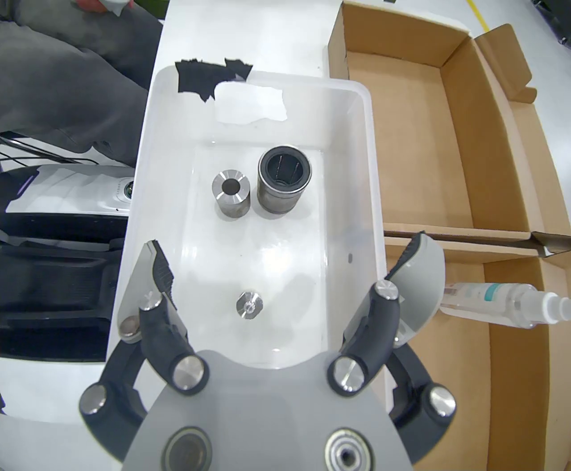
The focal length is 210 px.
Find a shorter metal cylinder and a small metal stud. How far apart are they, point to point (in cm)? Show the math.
Shorter metal cylinder: pixel (231, 194), depth ≈ 22.6 cm
Small metal stud: pixel (250, 306), depth ≈ 19.6 cm
Offset in the image plane ≈ 10.9 cm
Depth offset = 22.6 - 19.6 = 3.0 cm
Straight-line distance = √(offset in the image plane² + depth offset²) = √(10.9² + 3.0²) = 11.3 cm
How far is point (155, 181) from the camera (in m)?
0.19
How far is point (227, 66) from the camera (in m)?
0.18
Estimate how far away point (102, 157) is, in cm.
51.0
